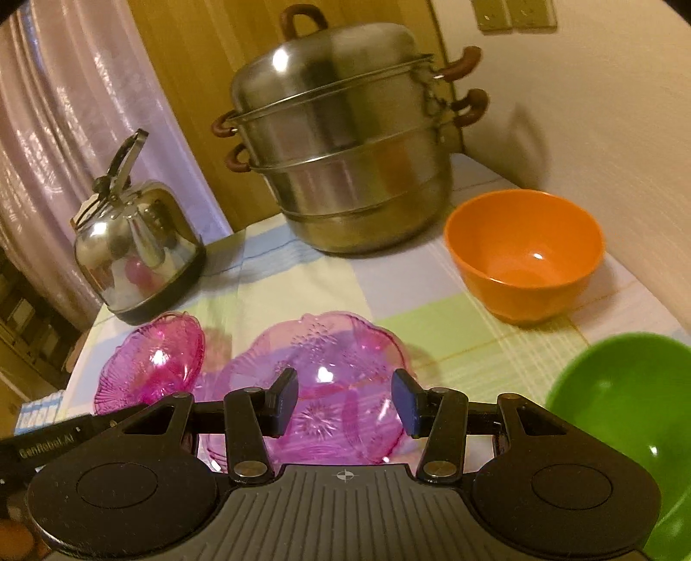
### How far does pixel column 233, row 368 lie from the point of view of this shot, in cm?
29.0 centimeters

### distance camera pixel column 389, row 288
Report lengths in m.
0.362 meters

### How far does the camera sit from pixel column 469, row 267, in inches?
9.1 inches

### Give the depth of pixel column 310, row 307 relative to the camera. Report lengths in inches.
15.0 inches

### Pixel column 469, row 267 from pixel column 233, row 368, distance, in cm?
22.7 centimeters

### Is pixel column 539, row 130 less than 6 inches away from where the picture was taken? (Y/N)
N

